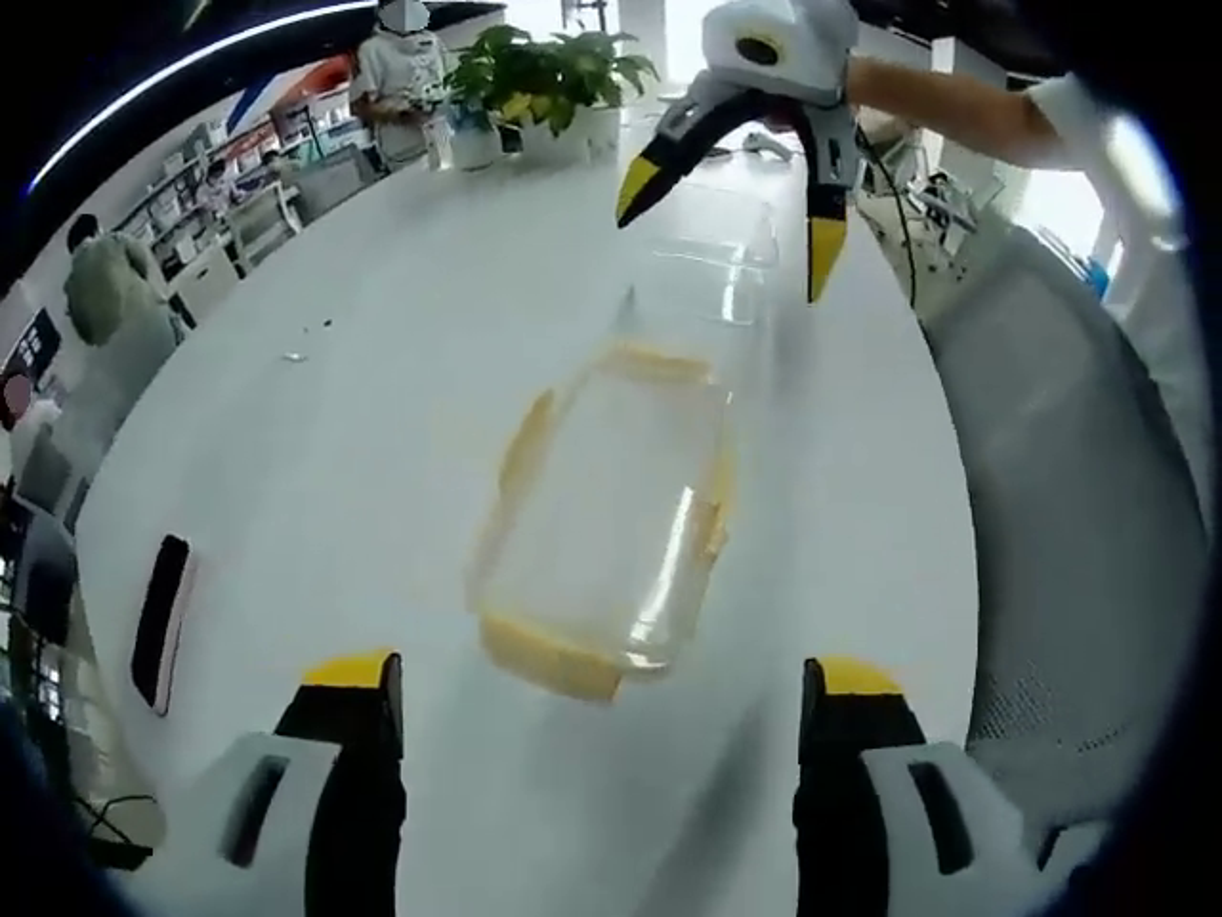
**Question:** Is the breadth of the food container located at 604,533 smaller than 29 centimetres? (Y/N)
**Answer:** Y

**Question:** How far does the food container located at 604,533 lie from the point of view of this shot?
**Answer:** ~19.6 centimetres

